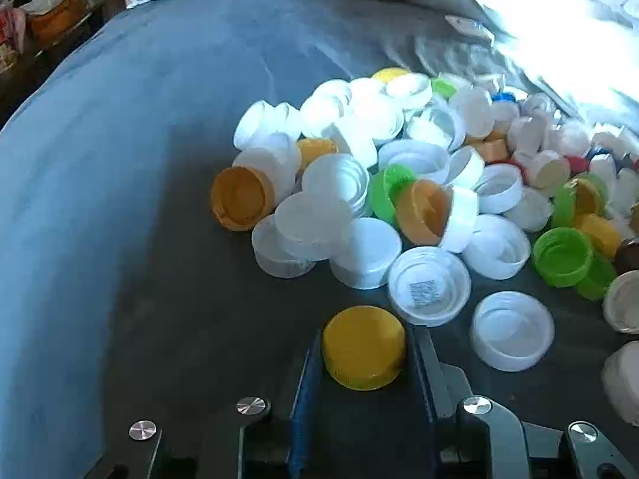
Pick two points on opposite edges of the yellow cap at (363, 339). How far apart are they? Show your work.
Real size ~ 3.0 cm
Endpoints: (361, 305), (367, 391)
Size in pixels = sqrt((367 - 361)**2 + (391 - 305)**2) = 86 px
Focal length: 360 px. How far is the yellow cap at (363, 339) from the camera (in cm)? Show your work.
Depth = focal length * real size / size in pixels = 360 * 3.0 / 86 = 12.6 cm
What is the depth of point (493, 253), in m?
0.152
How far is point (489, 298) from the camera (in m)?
0.136
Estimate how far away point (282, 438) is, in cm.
7.2
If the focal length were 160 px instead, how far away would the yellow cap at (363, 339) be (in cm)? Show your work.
Depth = focal length * real size / size in pixels = 160 * 3.0 / 86 = 5.6 cm
